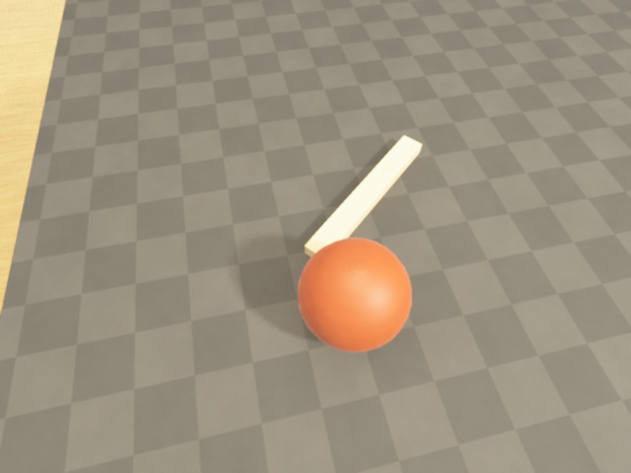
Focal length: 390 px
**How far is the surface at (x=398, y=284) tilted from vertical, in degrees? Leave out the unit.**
49

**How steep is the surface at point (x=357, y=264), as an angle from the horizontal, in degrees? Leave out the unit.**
6

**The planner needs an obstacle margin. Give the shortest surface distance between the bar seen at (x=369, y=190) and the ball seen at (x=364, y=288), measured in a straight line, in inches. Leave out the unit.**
0.6

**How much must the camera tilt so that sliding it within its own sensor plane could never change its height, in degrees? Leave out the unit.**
33

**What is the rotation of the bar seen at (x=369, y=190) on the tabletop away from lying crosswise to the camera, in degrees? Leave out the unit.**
53

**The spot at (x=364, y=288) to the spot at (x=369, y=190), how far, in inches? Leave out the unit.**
5.3

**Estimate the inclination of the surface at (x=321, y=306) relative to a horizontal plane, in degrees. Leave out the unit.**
51

